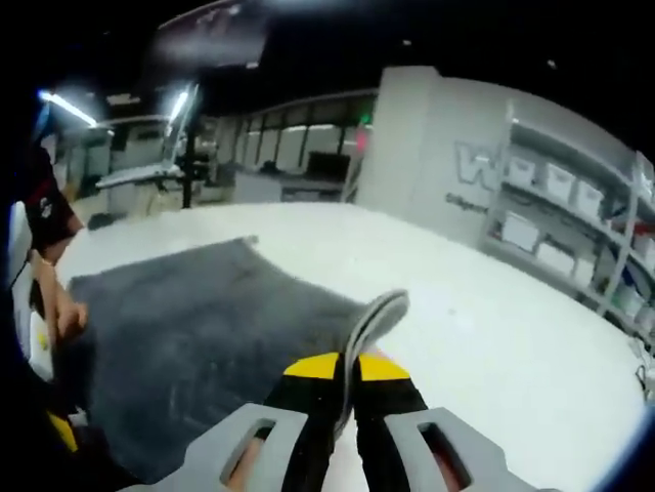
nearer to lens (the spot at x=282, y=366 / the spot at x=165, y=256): the spot at x=282, y=366
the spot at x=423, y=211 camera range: 240.3 cm
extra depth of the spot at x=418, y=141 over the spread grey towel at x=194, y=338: 200.8 cm
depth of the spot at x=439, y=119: 200.6 cm
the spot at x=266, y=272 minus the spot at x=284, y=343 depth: 11.3 cm
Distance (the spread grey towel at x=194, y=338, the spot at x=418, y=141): 265.8 cm
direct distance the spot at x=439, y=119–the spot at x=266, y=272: 268.5 cm
